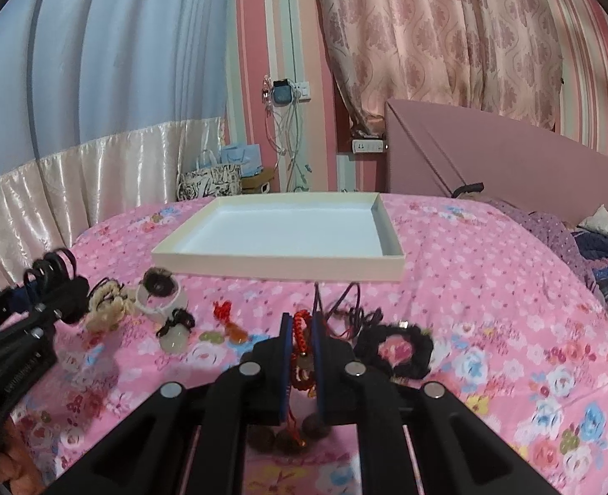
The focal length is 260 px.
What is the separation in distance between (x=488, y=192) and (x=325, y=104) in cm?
86.8

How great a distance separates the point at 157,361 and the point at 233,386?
17.9cm

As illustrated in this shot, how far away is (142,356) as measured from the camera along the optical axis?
0.19 m

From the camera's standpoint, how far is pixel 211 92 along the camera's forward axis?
1017 millimetres

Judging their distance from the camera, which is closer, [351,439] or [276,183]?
[351,439]

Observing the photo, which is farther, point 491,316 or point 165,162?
point 165,162

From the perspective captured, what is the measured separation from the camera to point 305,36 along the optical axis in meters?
0.90

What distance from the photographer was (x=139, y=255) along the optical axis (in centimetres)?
37.9

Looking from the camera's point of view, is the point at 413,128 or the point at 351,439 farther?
the point at 413,128

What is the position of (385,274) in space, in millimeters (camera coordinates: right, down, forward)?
(90, 30, 275)

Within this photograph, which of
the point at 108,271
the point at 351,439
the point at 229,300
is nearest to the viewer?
the point at 351,439

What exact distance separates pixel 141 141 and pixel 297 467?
0.85 m

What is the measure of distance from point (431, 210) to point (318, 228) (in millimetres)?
221

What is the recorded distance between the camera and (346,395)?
6.6cm

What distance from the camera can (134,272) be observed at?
0.33 m

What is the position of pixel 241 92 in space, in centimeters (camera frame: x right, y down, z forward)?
(-30.0, -75.3, 106.9)

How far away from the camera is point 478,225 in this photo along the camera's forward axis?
1.292 feet

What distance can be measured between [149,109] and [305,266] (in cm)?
73.2

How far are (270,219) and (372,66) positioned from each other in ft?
3.10

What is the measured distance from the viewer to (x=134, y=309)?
0.811ft

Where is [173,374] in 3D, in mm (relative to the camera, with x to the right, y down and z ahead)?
(-109, 106, 178)

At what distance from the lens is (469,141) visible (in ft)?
3.05

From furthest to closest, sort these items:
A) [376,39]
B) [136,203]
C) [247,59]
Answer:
[247,59]
[376,39]
[136,203]
